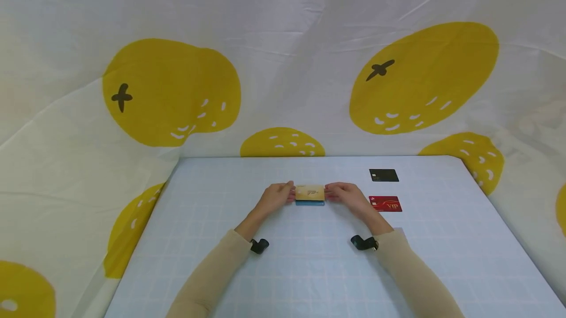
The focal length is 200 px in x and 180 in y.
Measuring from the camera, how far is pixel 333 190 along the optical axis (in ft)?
1.831

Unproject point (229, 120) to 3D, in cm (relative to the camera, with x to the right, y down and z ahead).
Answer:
(-16.1, -12.5, 61.1)

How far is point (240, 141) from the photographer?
685 millimetres

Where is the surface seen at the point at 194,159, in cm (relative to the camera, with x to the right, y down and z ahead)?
(-32.1, 0.5, 73.9)

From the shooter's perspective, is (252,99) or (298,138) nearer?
(252,99)

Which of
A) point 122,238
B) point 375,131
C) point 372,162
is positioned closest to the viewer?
point 122,238

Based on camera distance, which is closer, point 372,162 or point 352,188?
point 352,188

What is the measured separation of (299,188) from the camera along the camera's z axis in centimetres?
62.1

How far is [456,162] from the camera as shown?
0.711 metres

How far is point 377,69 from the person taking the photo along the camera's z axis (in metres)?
0.470

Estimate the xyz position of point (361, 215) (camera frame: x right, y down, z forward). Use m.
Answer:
(0.191, 0.156, 0.503)

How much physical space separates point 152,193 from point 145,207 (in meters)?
0.044

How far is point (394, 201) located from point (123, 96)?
2.489ft

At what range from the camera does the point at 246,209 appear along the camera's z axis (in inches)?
23.99

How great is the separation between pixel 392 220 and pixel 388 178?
0.155 meters

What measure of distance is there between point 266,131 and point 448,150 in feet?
2.056

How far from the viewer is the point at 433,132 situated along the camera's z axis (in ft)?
2.096

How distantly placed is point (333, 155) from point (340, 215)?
0.840ft

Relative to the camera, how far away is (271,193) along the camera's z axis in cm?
52.0

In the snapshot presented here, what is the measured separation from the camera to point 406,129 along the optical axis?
626 millimetres

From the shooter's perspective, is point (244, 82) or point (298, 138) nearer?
point (244, 82)

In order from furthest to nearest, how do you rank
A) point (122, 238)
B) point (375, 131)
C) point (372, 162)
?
point (372, 162)
point (375, 131)
point (122, 238)

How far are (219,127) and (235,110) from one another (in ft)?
0.303
